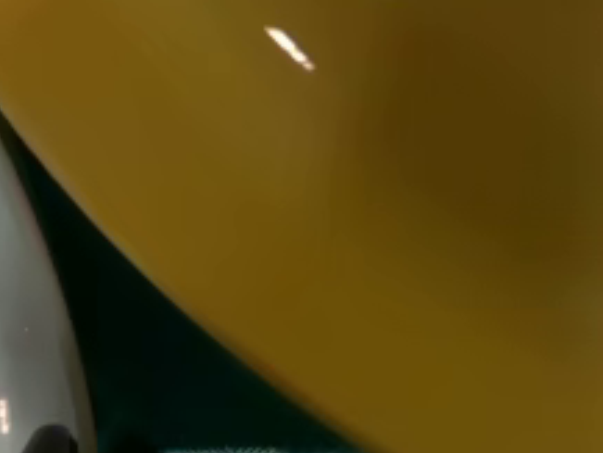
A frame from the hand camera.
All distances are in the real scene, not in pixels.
The distance separating point x=251, y=343 and point x=223, y=81 is roughly 26 millimetres.
Along the camera's viewing axis, point x=223, y=81 is 90 millimetres out.
Point x=118, y=76 lies at roughly 87 millimetres from the camera.
The camera sees point x=240, y=270 at a depth of 92 millimetres.
Seen from the camera, point x=29, y=104 lies at a depth of 85 millimetres.
The actual distance between point x=29, y=104 and point x=601, y=134 is close to 53 millimetres.
The actual distance between point x=118, y=76 and point x=240, y=270 is close to 23 millimetres.
